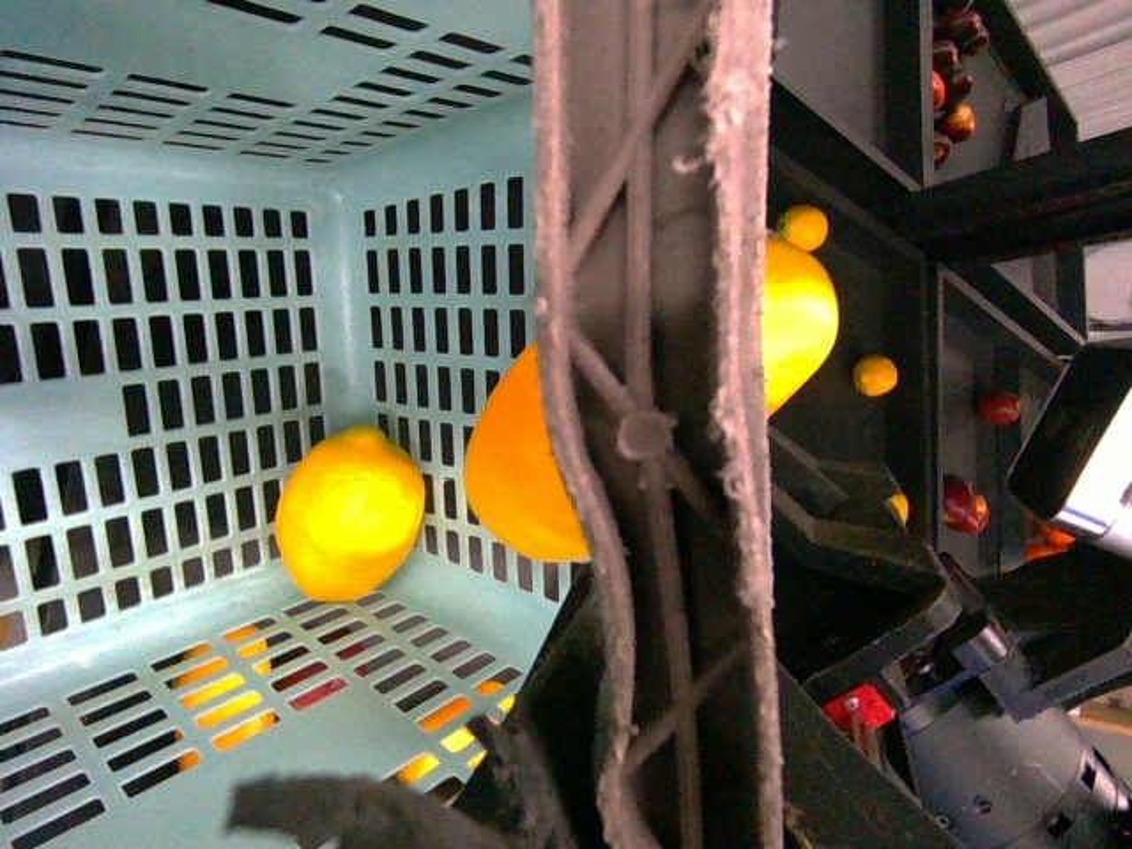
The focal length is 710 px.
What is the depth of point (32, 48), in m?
0.17
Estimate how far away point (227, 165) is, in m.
0.28
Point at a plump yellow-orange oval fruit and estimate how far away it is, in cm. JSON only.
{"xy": [351, 504], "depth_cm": 29.9}
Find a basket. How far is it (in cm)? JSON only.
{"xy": [266, 213], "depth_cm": 30.6}
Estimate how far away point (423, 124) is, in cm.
25.8
